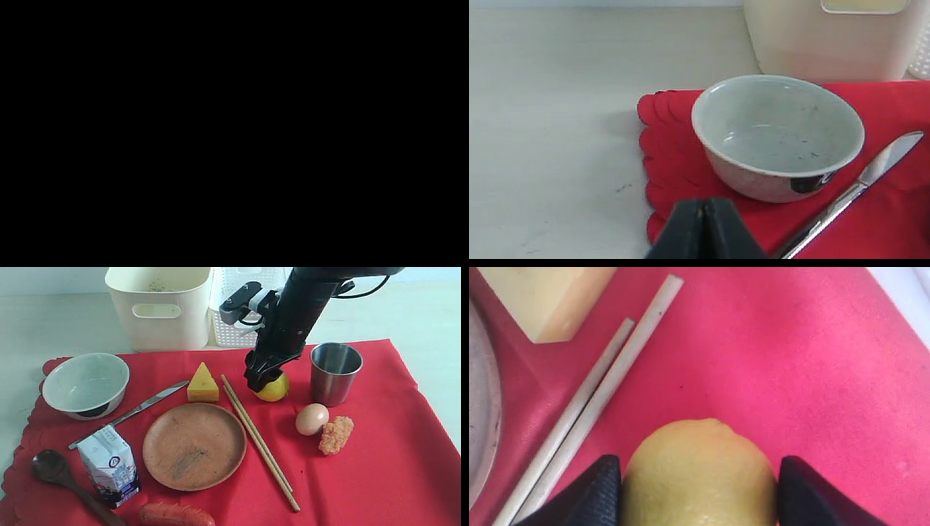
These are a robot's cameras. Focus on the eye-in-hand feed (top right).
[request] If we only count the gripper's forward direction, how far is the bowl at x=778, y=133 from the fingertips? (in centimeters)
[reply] 27.0 cm
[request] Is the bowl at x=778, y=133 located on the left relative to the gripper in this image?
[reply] no
